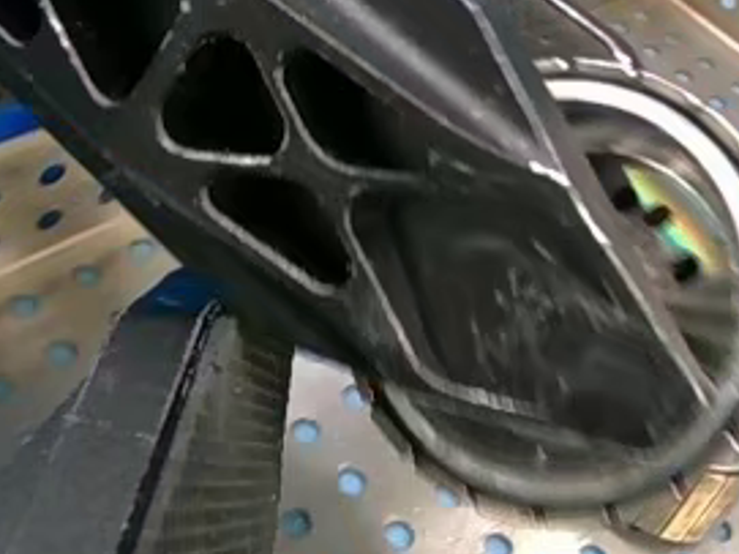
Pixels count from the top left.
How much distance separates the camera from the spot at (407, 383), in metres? That's 0.080 metres.
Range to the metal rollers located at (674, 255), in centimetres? Roughly 8.9 centimetres.
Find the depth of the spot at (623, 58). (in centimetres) Looks like 9.8 centimetres.
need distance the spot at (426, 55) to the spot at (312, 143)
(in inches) 0.4 inches
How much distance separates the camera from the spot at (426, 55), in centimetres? Estimated at 7.5 centimetres.
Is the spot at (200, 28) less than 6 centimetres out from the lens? No.
